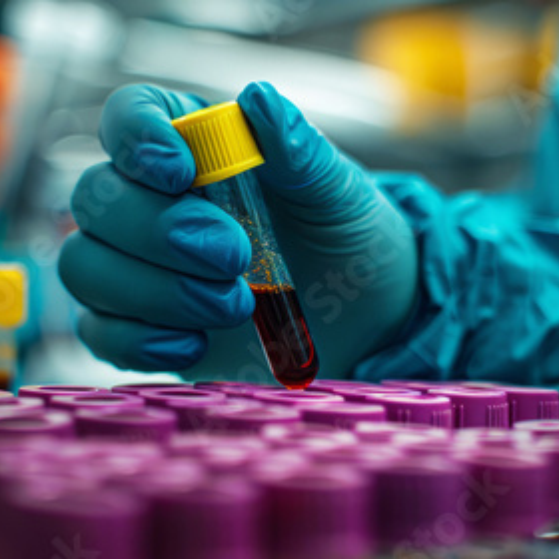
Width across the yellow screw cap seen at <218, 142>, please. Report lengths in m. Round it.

0.02 m

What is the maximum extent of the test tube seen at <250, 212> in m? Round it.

0.08 m

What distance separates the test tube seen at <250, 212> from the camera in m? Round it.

0.34 m

